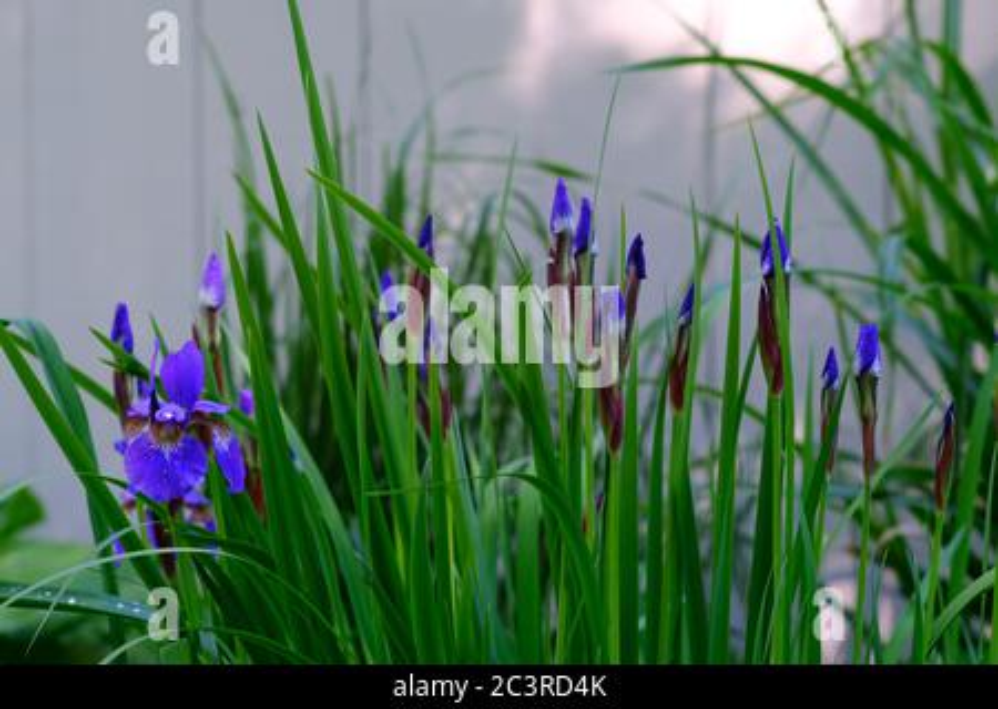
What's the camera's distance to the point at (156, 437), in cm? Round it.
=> 104
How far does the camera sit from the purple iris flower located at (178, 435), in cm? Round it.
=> 104
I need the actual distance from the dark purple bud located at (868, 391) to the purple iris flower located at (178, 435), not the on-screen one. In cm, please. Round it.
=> 30
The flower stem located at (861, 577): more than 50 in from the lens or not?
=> No
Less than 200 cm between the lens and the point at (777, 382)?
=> Yes
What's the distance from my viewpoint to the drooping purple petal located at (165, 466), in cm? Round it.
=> 103
